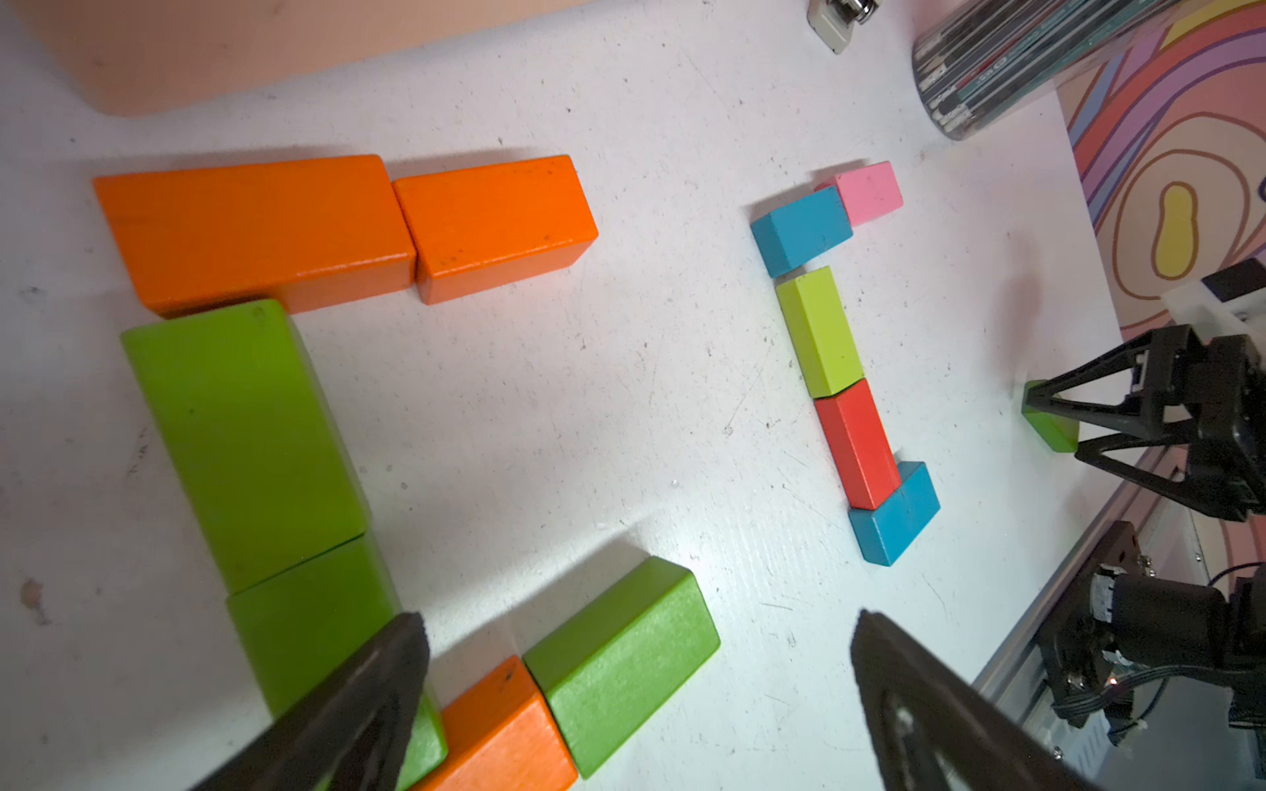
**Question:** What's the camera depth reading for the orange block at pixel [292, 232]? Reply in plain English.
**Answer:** It's 0.111 m away.

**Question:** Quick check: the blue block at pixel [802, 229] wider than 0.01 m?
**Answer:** yes

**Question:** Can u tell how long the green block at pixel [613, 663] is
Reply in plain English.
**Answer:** 0.058 m or so.

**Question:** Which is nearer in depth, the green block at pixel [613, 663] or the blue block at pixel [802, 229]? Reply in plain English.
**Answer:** The green block, I think.

